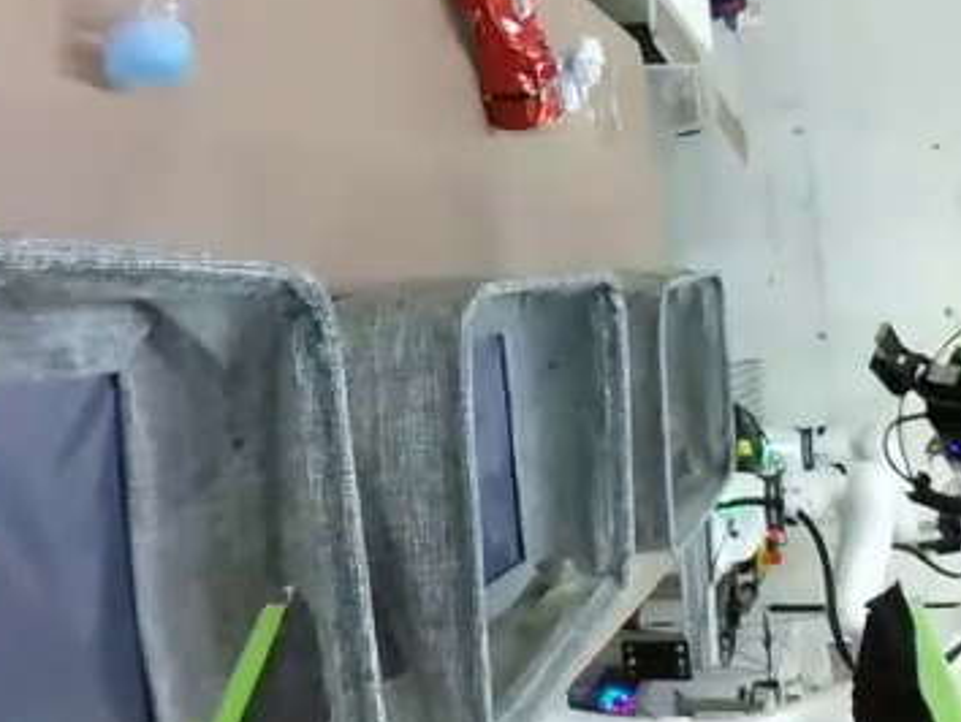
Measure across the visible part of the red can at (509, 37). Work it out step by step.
Actual span ≈ 4.7 cm
Edge pixels: (473, 48), (541, 28)
Apparent span = √((541 - 473)² + (48 - 28)²) = 71 px
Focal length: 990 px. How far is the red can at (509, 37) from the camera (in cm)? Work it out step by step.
Depth = focal length × actual span / apparent span = 990 × 4.7 / 71 = 65.5 cm
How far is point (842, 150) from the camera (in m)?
3.49
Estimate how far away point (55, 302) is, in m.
0.28
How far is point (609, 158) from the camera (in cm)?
93.1
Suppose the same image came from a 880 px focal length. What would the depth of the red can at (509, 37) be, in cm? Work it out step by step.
Depth = focal length × actual span / apparent span = 880 × 4.7 / 71 = 58.3 cm
